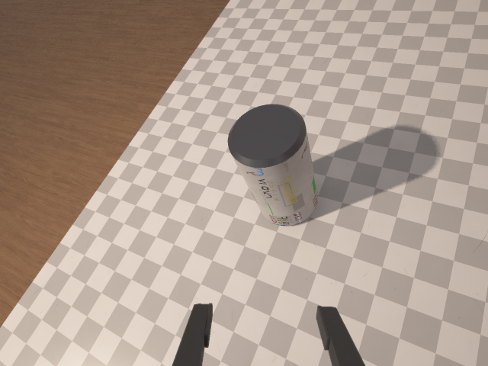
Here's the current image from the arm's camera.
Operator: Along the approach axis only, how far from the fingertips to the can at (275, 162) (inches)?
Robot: 5.2
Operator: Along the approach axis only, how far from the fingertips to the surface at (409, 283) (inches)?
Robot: 5.2
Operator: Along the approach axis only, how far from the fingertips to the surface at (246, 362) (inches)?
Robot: 4.2
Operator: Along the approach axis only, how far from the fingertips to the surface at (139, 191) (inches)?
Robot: 11.4
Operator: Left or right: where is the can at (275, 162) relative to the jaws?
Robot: right
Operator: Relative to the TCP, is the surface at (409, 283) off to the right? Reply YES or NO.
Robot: YES
